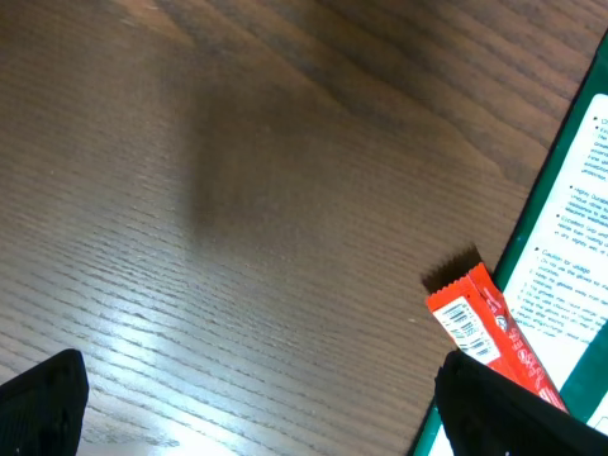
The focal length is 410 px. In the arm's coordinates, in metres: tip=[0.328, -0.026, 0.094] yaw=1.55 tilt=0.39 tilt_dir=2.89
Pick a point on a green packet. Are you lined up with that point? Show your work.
Green packet: pixel (578, 274)
Spot straight below the gripper: (237, 282)
Error right in the picture ≈ 0.163 m
Error up in the picture ≈ 0.005 m
Picture right, in the arm's axes = (cos(yaw), sin(yaw)) = (cos(1.55), sin(1.55)) = (0.021, 1.000)
Picture up, in the arm's axes = (-sin(yaw), cos(yaw)) = (-1.000, 0.021)
Move = error right × picture right + error up × picture up = 0.163 × (0.021, 1.000) + 0.005 × (-1.000, 0.021) = (-0.002, 0.163) m
Target = tip + move = (0.328, -0.026) + (-0.002, 0.163) = (0.326, 0.137) m
Length of the move = √((-0.002)² + 0.163²) = 0.163 m
Lined up (within 0.02 m)? 0.163 ≥ 0.02, so no
